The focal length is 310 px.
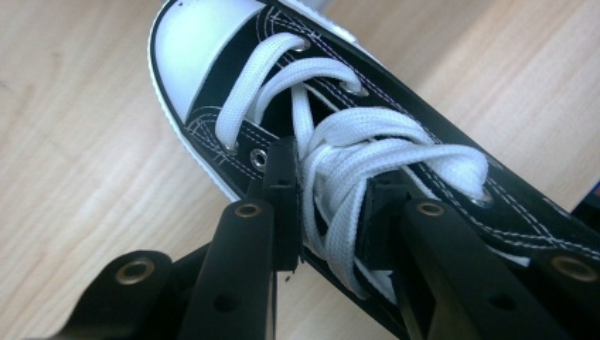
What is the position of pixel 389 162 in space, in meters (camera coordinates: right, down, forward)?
(0.027, -0.002, 0.092)

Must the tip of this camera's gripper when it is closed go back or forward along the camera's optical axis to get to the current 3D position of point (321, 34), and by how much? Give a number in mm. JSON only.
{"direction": "forward", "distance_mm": 20}

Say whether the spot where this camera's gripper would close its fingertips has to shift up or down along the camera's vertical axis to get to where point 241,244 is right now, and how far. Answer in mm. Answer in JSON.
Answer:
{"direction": "down", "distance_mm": 21}

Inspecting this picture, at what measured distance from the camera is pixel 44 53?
23.6 cm

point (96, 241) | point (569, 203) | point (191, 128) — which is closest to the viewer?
point (191, 128)

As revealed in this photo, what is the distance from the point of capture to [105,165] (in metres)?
0.229

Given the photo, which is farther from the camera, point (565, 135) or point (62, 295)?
point (62, 295)

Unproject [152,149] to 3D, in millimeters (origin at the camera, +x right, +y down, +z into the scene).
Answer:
(-109, -15, 226)

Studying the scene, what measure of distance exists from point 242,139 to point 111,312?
91 mm

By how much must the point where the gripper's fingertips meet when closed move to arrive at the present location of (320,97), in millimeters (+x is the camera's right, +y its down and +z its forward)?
(4, -26, 20)

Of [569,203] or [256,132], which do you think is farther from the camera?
[569,203]

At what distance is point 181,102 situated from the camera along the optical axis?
155mm

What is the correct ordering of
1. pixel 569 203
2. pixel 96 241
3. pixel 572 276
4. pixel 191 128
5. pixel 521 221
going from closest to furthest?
pixel 572 276, pixel 521 221, pixel 191 128, pixel 569 203, pixel 96 241

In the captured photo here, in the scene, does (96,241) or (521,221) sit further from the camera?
(96,241)

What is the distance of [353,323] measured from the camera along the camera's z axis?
211mm

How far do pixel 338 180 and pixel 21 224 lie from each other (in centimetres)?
26.6

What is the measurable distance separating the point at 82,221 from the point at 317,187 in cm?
21.2

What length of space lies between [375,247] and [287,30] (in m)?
0.099

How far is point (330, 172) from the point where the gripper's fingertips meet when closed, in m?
0.010

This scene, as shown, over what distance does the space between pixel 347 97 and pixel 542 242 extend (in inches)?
3.19

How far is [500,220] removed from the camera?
9.6 centimetres

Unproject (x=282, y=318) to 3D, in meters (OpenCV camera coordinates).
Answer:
(-0.013, 0.103, 0.214)

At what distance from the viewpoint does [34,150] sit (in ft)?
0.767

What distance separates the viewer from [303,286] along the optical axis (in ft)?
0.703

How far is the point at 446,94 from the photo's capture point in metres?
0.210

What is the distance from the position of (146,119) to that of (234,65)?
0.121 meters

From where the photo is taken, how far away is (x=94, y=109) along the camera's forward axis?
0.758 ft
